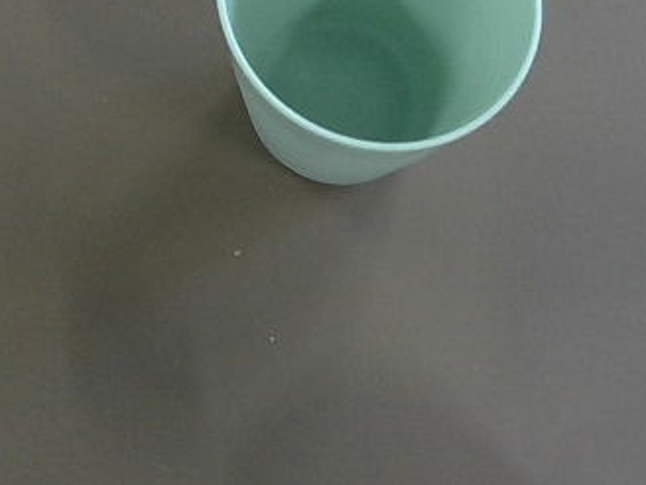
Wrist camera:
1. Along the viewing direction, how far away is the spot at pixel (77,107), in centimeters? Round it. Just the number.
28
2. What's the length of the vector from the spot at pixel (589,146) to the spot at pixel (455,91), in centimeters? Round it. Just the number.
6
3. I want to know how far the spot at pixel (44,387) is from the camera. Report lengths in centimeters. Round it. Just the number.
26
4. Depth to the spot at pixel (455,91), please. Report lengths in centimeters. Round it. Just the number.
26
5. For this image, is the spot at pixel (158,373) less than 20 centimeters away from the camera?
no
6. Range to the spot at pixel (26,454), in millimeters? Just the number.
261
